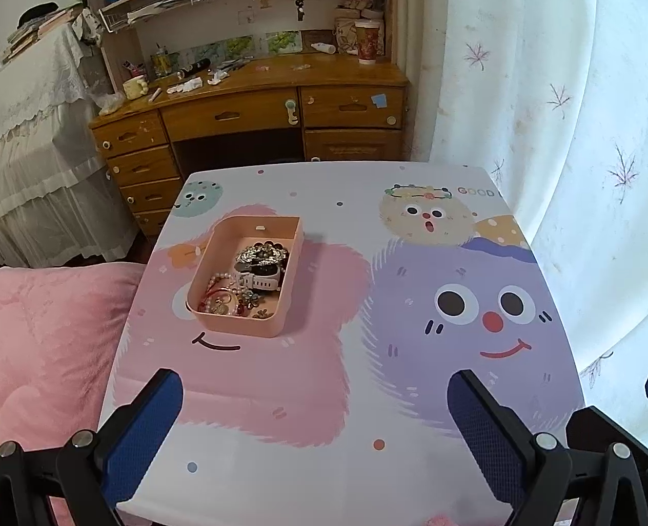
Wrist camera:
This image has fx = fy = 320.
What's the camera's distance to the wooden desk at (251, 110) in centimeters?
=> 93.4 cm
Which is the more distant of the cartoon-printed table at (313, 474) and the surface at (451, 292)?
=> The surface at (451, 292)
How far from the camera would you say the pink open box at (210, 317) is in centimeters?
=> 37.4 cm
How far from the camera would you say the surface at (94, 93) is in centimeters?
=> 91.4 cm
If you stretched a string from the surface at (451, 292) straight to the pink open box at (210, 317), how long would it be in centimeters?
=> 32.6 cm
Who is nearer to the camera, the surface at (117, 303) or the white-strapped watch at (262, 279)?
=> The white-strapped watch at (262, 279)
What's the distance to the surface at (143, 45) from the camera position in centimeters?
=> 108.0 cm
